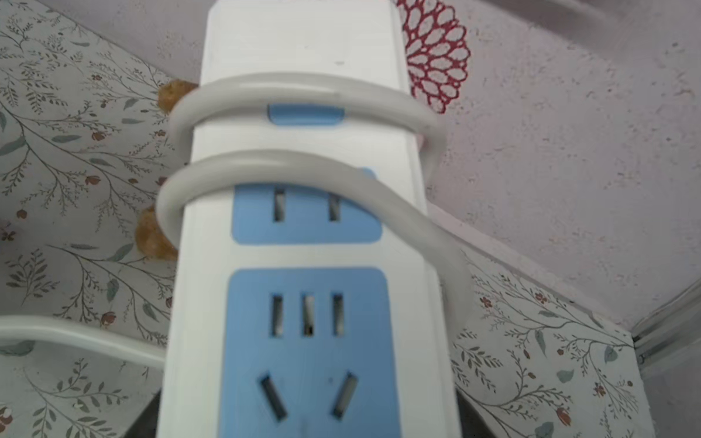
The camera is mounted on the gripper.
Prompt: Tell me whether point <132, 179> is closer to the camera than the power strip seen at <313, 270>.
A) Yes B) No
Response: B)

